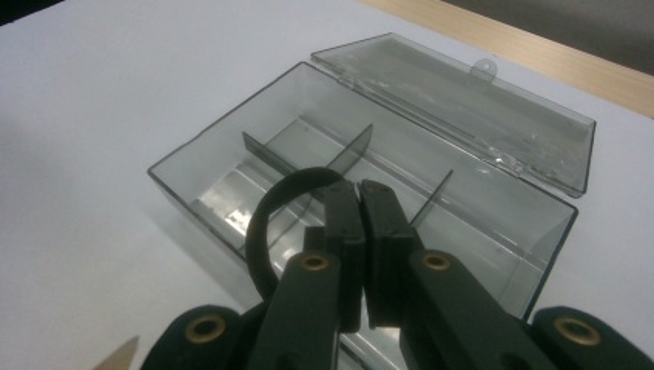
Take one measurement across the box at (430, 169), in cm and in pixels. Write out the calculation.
Actual size ≈ 19.0 cm
Endpoints: (214, 122), (562, 199)
Apparent size = √((562 - 214)² + (199 - 122)²) = 356 px
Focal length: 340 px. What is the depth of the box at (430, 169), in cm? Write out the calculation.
Depth = focal length × actual size / apparent size = 340 × 19.0 / 356 = 18.1 cm
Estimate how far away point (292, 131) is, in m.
0.249
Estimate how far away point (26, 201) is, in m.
0.220
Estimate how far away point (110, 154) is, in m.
0.241
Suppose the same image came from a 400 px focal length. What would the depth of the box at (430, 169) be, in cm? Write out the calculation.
Depth = focal length × actual size / apparent size = 400 × 19.0 / 356 = 21.3 cm
